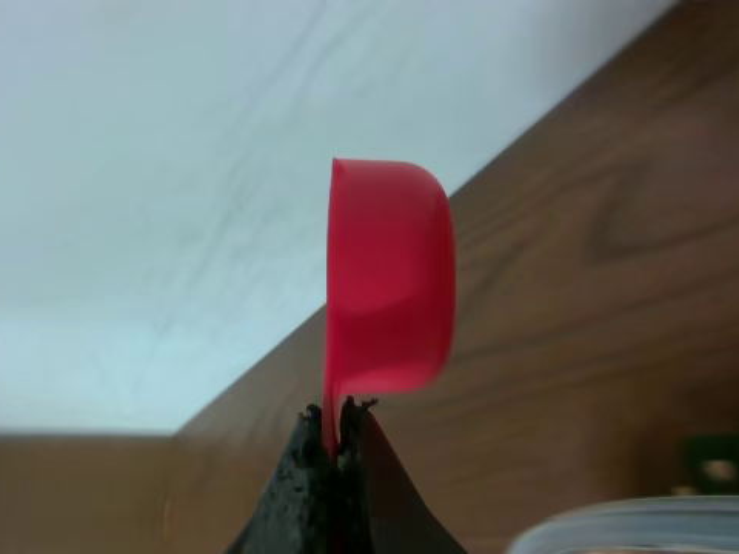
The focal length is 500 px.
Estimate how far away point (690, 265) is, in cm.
21.4
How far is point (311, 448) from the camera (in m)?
0.08
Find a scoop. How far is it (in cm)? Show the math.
Location: (390, 240)
Opposite edges: (327, 306), (453, 310)
Span in the image = √((453 - 327)² + (310 - 306)²) = 126 px
True span ≈ 2.5 cm
Distance = focal length · true span / span in the image = 500 · 2.5 / 126 = 9.9 cm
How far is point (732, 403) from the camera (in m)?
0.19
